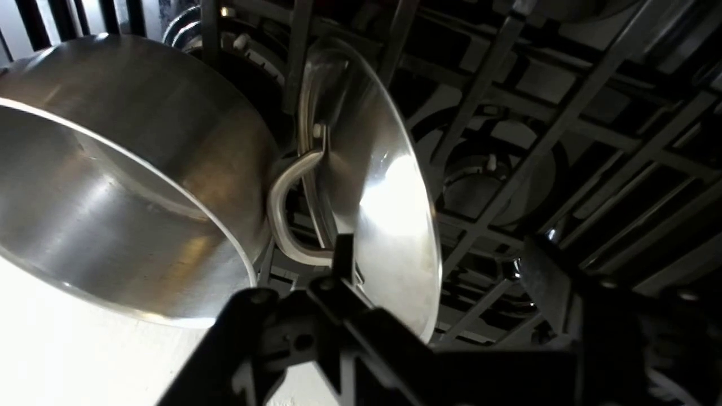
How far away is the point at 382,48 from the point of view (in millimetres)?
214

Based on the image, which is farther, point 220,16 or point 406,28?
point 220,16

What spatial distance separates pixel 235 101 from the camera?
245mm

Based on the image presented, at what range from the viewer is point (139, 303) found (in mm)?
306

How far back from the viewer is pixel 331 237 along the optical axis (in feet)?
0.874

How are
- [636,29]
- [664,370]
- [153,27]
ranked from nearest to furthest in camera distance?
[664,370] < [636,29] < [153,27]

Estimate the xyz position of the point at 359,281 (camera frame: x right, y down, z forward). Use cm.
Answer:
(-0.3, 4.6, 25.1)

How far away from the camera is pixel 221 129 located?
0.224 metres

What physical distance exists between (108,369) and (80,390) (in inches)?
1.12

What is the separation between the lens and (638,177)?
285 mm

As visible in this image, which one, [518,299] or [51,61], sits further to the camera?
[518,299]

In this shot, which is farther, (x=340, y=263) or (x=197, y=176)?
(x=197, y=176)

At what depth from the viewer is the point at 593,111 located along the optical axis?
9.46 inches

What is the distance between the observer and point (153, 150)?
0.184m

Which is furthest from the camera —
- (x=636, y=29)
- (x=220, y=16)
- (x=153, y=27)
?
(x=153, y=27)

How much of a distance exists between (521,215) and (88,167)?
0.337m

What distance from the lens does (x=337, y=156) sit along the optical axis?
23.6 centimetres

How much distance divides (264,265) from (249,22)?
0.231 metres

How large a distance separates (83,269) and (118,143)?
18.0 centimetres

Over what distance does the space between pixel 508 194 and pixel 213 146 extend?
180mm

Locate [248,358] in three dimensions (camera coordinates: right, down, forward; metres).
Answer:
(-0.025, 0.033, 0.091)

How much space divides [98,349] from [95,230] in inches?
7.88

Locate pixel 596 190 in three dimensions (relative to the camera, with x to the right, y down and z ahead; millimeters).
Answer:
(144, -10, 256)
